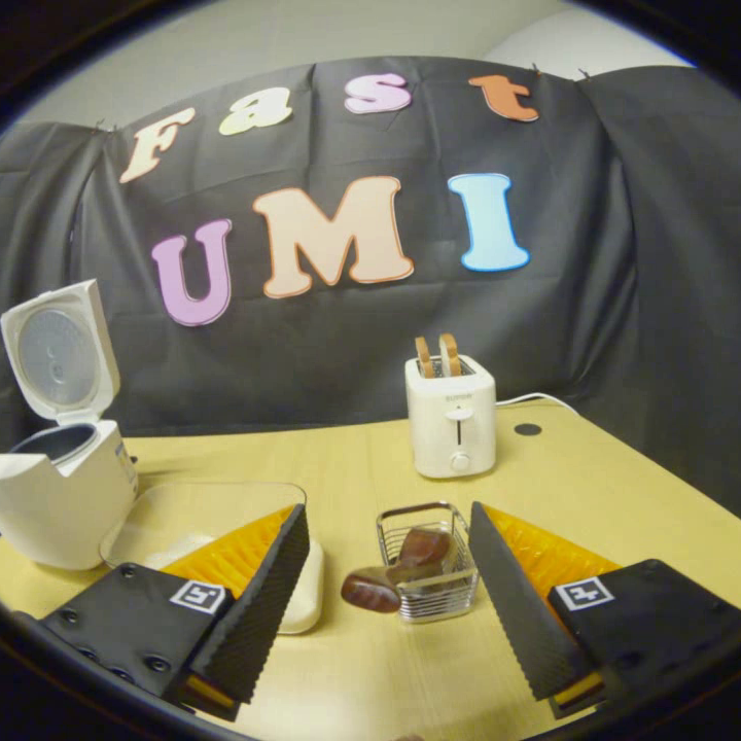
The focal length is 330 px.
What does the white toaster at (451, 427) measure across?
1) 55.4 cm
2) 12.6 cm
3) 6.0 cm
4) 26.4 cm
2
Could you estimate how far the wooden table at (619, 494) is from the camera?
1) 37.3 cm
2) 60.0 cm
1
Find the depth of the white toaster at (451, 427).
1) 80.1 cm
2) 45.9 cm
2
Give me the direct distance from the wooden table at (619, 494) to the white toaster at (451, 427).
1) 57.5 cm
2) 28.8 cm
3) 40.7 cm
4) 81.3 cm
2
